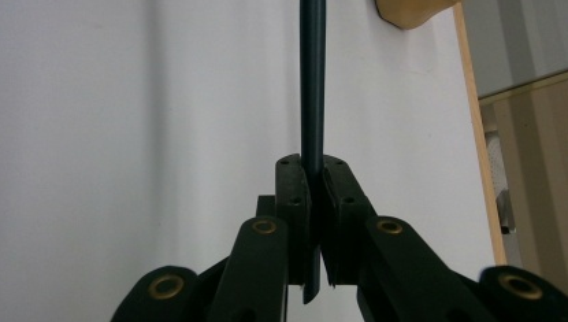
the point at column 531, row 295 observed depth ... 5.2cm.
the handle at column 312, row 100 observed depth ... 7.9cm.
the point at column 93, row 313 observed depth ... 12.6cm.
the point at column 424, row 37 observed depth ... 36.1cm.
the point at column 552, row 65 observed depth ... 111.6cm.
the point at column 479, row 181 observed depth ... 37.5cm.
